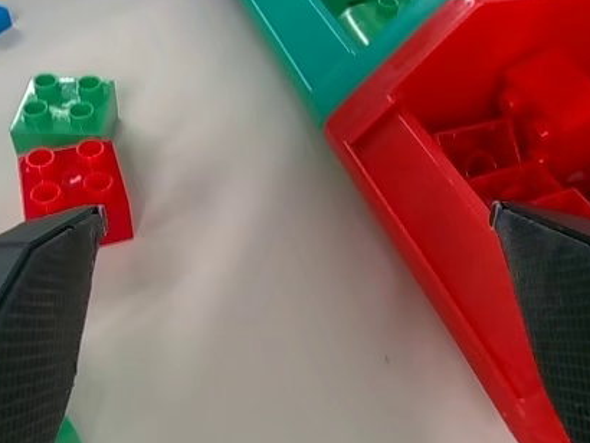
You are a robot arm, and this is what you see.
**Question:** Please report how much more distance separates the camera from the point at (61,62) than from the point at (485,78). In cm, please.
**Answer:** 5.5 centimetres.

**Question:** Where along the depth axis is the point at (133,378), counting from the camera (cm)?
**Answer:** 15.8 centimetres.

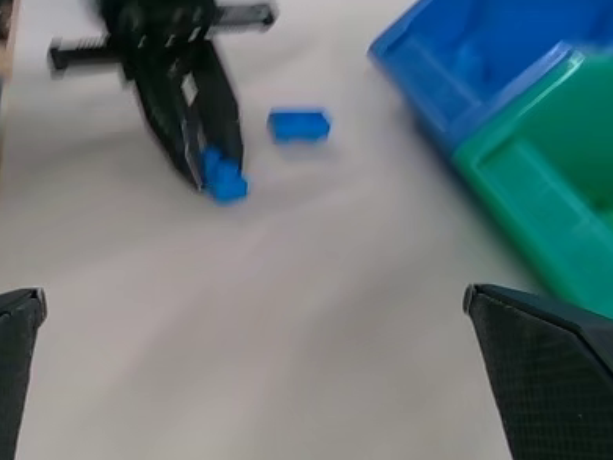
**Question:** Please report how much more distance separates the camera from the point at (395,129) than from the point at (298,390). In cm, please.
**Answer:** 15.7 centimetres.

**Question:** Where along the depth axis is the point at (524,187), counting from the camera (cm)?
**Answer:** 26.4 centimetres.

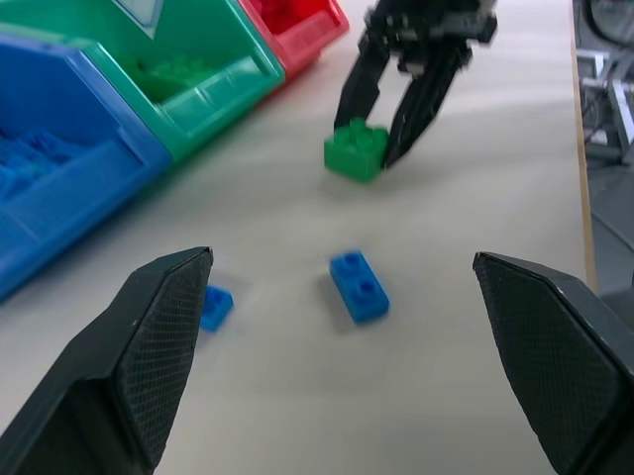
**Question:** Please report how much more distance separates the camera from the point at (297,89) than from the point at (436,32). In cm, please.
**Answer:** 10.6 centimetres.

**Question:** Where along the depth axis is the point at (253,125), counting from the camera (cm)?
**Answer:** 27.4 centimetres.

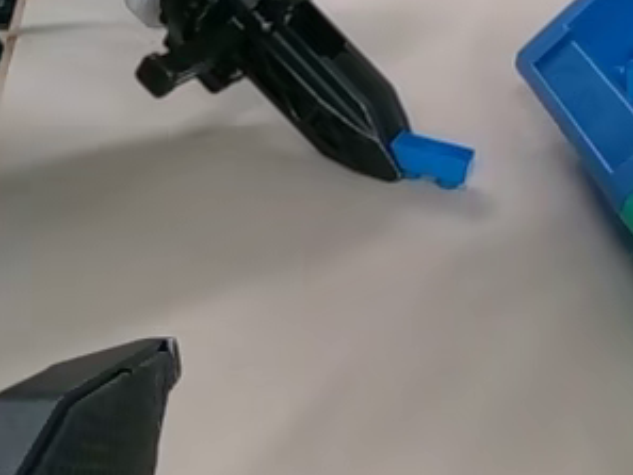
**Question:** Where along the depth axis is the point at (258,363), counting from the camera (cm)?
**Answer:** 23.6 centimetres.

